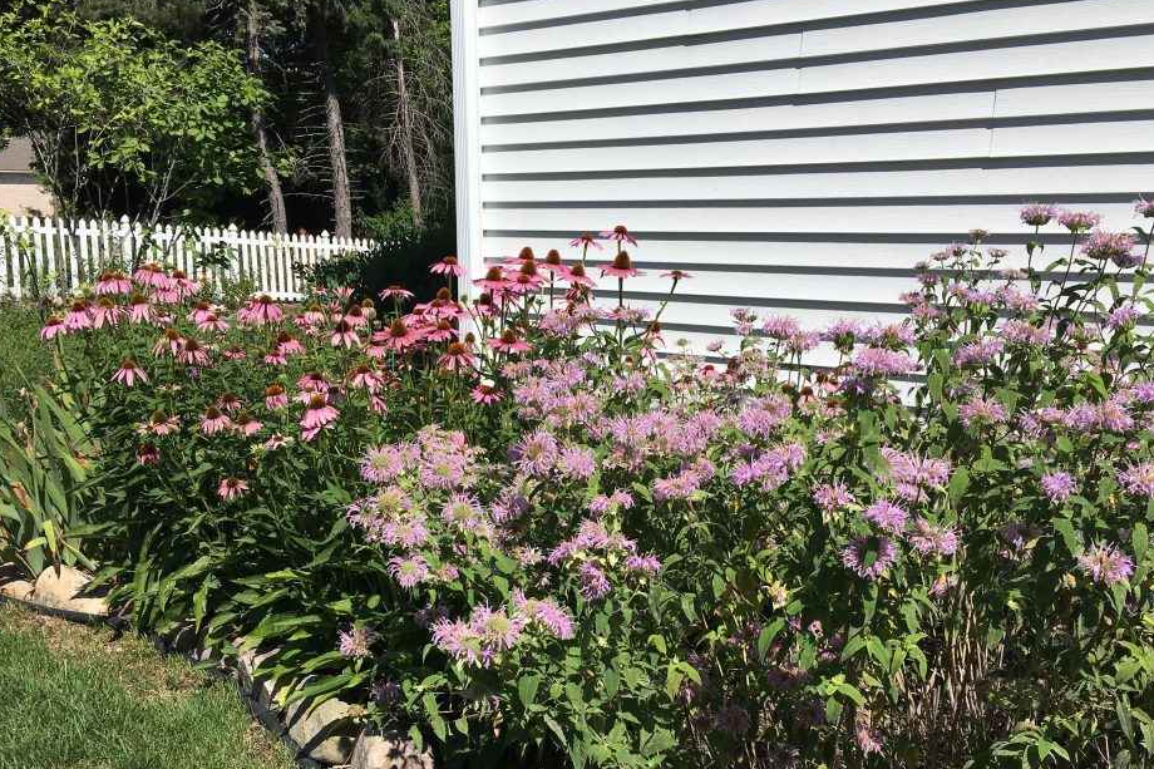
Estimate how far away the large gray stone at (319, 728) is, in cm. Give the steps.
Edges: (287, 730), (359, 730)
Physical span ≈ 21.9 cm
Span in pixels = 359 − 287 = 72 px
Focal length ≈ 960 px
Distance = focal length × physical span / span in pixels = 960 × 21.9 / 72 = 292.0 cm
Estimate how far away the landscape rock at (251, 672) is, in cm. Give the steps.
Edges: (263, 654), (268, 700)
Physical span ≈ 16.0 cm
Span in pixels = √((268 − 263)² + (700 − 654)²) = 46 px
Distance = focal length × physical span / span in pixels = 960 × 16.0 / 46 = 333.9 cm
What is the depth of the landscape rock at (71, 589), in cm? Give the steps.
Edges: (32, 591), (108, 607)
Physical span ≈ 32.4 cm
Span in pixels = √((108 − 32)² + (607 − 591)²) = 78 px
Distance = focal length × physical span / span in pixels = 960 × 32.4 / 78 = 398.8 cm
